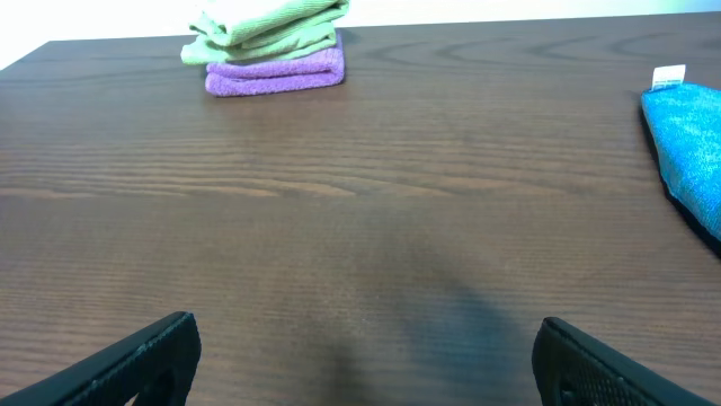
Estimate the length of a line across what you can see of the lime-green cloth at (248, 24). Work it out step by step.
Physical span ≈ 14.0 cm
Endpoints: (192, 24), (318, 24)
Span in pixels = 318 - 192 = 126 px
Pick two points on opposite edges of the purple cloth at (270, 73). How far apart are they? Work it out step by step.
Physical span ≈ 15.4 cm
Endpoints: (206, 89), (342, 57)
Span in pixels = √((342 - 206)² + (89 - 57)²) = 140 px
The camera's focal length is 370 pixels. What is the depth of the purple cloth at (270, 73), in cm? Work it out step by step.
Distance from the camera = focal length × physical span / span in pixels = 370 × 15.4 / 140 = 40.7 cm
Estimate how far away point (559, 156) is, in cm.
30.3
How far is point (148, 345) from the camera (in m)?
0.075
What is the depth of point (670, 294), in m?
0.211
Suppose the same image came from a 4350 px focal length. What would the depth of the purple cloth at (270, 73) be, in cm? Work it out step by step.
Distance from the camera = focal length × physical span / span in pixels = 4350 × 15.4 / 140 = 478.5 cm
